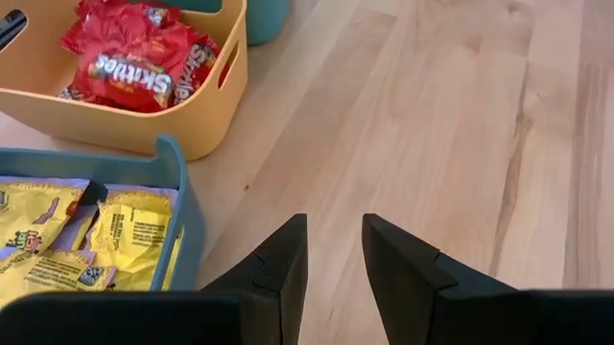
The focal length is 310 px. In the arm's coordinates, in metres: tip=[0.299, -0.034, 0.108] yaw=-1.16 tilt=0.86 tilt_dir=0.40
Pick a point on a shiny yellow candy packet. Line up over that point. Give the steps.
Shiny yellow candy packet: pixel (39, 200)
Where the gripper would land: (323, 287)
Error right in the image ≈ -0.203 m
Error up in the image ≈ 0.056 m
Image right, in the arm's axes = (cos(yaw), sin(yaw)) = (cos(-1.16), sin(-1.16)) = (0.399, -0.917)
Image up, in the arm's axes = (-sin(yaw), cos(yaw)) = (0.917, 0.399)
Move = error right × image right + error up × image up = -0.203 × (0.399, -0.917) + 0.056 × (0.917, 0.399) = (-0.030, 0.208) m
Target = tip + move = (0.299, -0.034) + (-0.030, 0.208) = (0.269, 0.174) m
Distance to move = √((-0.030)² + 0.208²) = 0.210 m
Lined up already (within 0.02 m)? 0.210 ≥ 0.02, so no
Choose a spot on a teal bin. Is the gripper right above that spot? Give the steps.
Teal bin: pixel (270, 23)
Where the gripper would land: (323, 287)
Error right in the image ≈ -0.047 m
Error up in the image ≈ 0.232 m
Image right, in the arm's axes = (cos(yaw), sin(yaw)) = (cos(-1.16), sin(-1.16)) = (0.399, -0.917)
Image up, in the arm's axes = (-sin(yaw), cos(yaw)) = (0.917, 0.399)
Move = error right × image right + error up × image up = -0.047 × (0.399, -0.917) + 0.232 × (0.917, 0.399) = (0.194, 0.136) m
Target = tip + move = (0.299, -0.034) + (0.194, 0.136) = (0.493, 0.102) m
Distance to move = √(0.194² + 0.136²) = 0.237 m
Lined up (within 0.02 m)? 0.237 ≥ 0.02, so no
